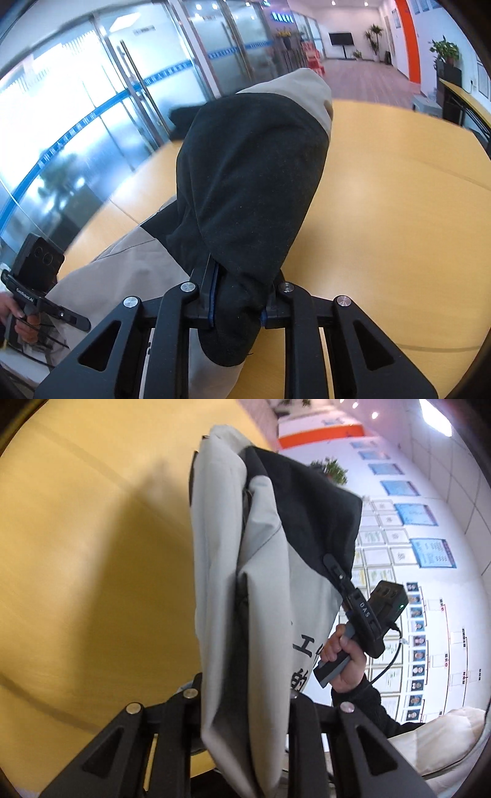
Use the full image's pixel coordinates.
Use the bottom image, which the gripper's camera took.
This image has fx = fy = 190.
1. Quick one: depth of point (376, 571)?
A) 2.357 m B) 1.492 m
B
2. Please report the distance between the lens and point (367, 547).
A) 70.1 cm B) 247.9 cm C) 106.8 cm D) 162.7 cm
D
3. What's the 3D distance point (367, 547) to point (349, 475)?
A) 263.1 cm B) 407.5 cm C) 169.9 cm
C
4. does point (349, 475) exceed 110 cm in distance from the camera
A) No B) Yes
B
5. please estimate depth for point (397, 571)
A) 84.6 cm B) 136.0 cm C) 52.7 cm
B
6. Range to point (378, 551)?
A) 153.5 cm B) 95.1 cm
A
